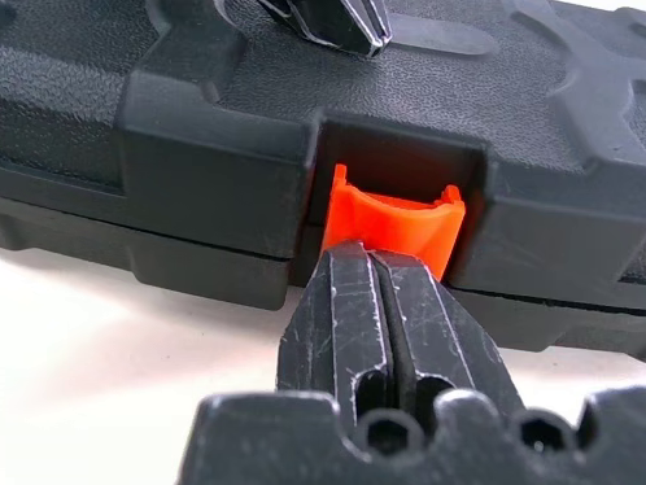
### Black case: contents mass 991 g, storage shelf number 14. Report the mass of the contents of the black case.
The contents of the black case have a mass of 991 g.

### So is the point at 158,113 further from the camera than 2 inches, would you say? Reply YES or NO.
YES.

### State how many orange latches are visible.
One orange latch.

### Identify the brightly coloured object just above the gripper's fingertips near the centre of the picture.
It is an orange plastic latch.

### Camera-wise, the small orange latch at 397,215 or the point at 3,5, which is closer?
small orange latch at 397,215

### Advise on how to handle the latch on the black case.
Pull its free edge gently away from the case so that the plastic doesn't snap.

